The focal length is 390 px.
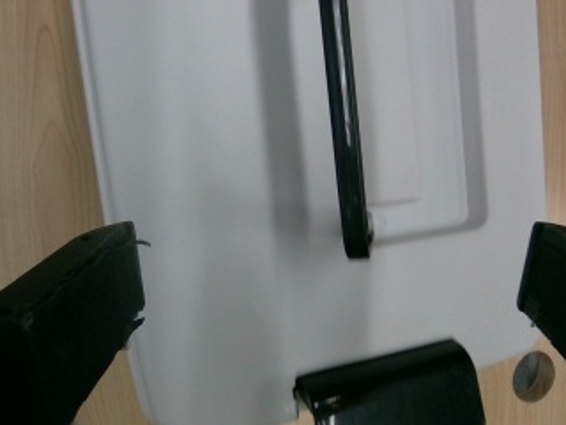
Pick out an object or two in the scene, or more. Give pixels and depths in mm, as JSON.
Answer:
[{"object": "black side latch", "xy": [388, 386], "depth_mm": 137}]

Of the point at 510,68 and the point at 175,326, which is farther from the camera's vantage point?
the point at 510,68

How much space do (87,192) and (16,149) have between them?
0.047 m

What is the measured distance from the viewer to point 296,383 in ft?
0.462

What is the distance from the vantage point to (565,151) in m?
0.340

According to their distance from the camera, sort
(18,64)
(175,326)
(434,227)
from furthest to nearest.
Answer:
(18,64), (434,227), (175,326)

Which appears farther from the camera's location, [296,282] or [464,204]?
[464,204]

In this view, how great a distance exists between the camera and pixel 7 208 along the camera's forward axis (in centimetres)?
24.3

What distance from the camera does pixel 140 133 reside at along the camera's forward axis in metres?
0.127

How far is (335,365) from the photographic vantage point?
143mm

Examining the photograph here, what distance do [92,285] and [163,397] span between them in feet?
0.265

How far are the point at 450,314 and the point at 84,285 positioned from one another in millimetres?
137

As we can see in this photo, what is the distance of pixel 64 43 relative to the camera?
0.244 metres

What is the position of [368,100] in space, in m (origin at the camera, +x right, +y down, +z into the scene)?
(0.034, -0.044, 0.150)

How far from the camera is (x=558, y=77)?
0.333 metres

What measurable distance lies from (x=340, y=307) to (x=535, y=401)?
13.14 inches

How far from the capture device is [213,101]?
132 mm

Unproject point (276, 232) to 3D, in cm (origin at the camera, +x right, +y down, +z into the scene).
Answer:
(-0.2, 0.7, 13.7)
